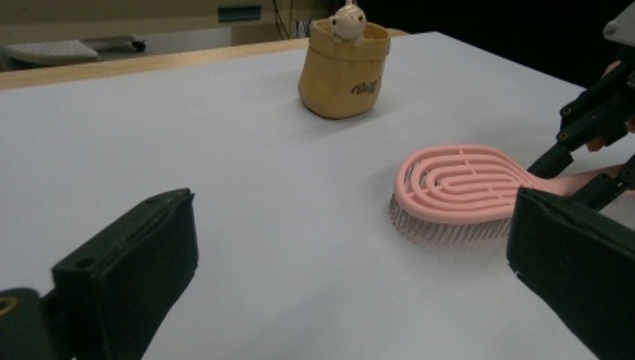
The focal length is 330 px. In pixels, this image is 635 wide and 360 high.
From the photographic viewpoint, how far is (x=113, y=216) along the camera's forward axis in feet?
0.65

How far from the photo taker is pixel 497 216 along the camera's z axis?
195mm

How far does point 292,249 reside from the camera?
0.20 m

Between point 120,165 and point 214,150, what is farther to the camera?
point 214,150

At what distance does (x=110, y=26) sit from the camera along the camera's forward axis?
119.4cm

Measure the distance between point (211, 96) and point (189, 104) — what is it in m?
0.03

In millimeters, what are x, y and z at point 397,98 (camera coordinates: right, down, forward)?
(95, -98, 388)

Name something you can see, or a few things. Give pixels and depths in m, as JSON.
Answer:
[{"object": "tan pouch", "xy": [345, 69], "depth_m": 0.292}]

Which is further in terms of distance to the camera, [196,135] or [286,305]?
[196,135]

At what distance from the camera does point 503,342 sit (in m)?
0.17

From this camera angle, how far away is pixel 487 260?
0.690 ft

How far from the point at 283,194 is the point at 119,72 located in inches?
11.69

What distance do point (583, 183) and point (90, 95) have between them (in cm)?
43.3

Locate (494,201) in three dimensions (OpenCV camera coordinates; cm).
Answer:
(11.0, 1.3, 20.2)

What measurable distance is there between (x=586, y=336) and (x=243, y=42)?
2180mm

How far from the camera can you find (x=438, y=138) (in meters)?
0.33

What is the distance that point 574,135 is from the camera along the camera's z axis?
0.822 ft

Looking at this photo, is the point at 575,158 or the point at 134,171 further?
the point at 575,158
